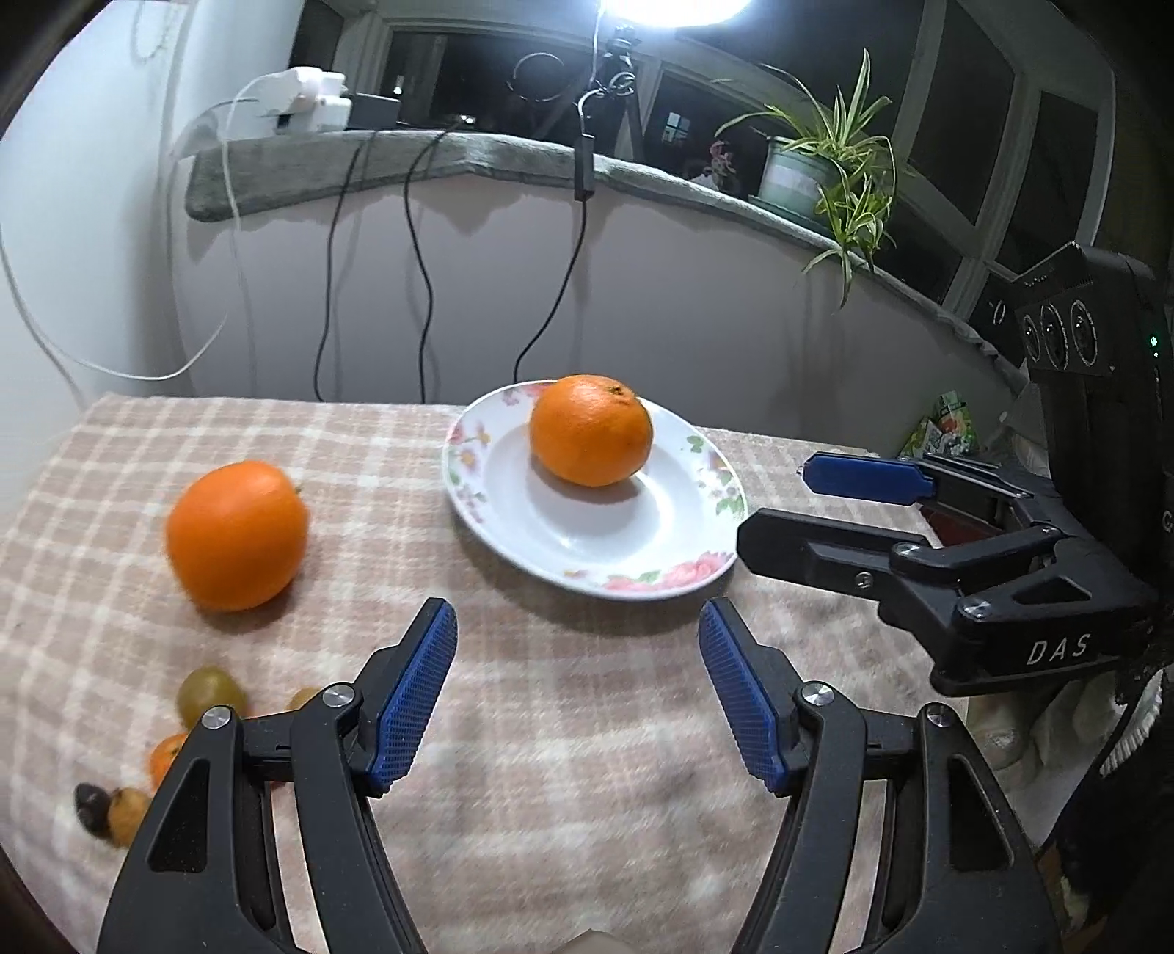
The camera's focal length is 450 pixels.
Q1. Which horizontal direction does the large speckled orange at (588, 422) take toward the potted plant in this image, right or left?
A1. right

Q2. Does the width of the large speckled orange at (588, 422) fall short of 4 cm? Reply YES or NO.
A2. NO

Q3. Versus the potted plant, is the large speckled orange at (588, 422) closer or farther in camera depth?
A3. closer

Q4. If someone dragged the potted plant to the white flowered plate at (658, 534), would that drag bring the object closer to the camera or farther from it?
A4. closer

Q5. Is the potted plant down or up from the white flowered plate at (658, 534), going by the image?
A5. up

